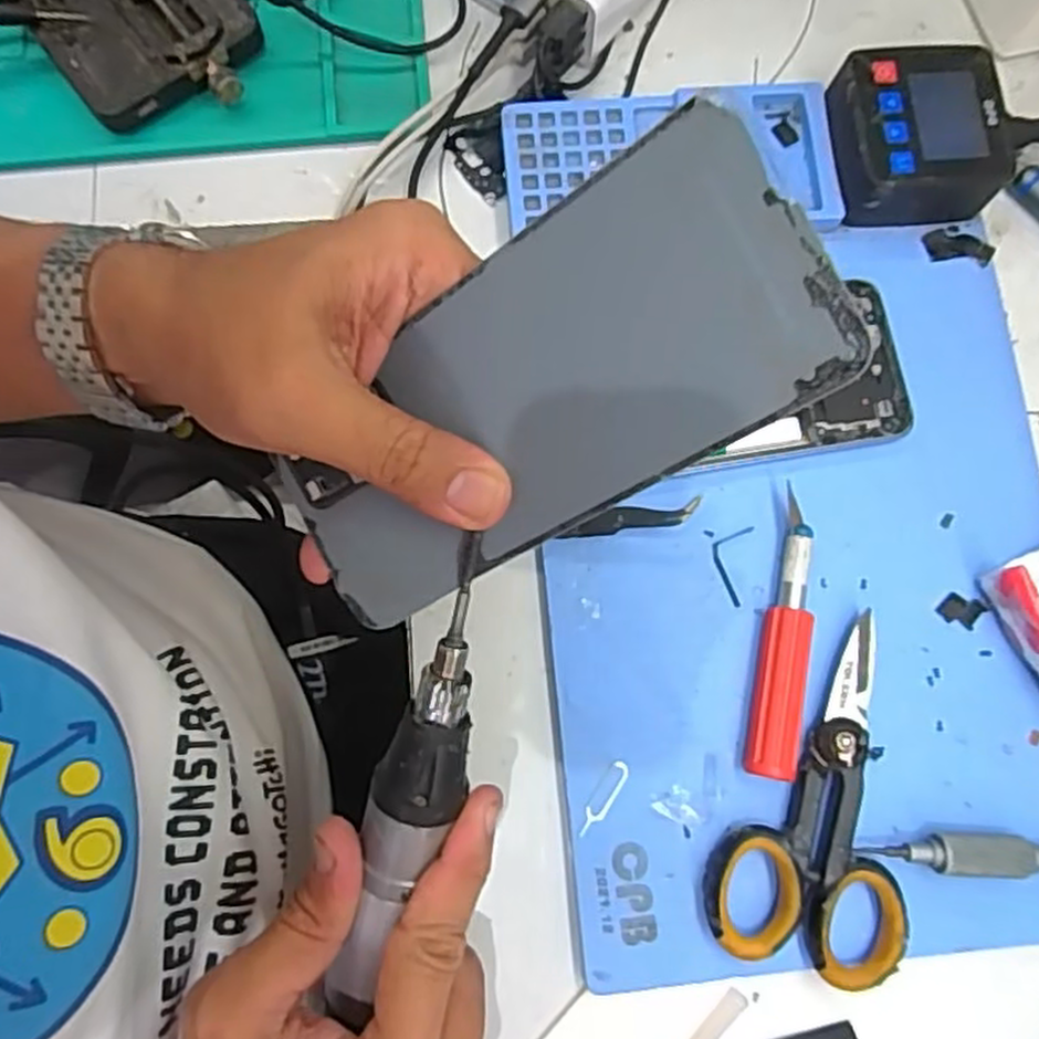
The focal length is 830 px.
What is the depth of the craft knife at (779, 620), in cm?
33.8
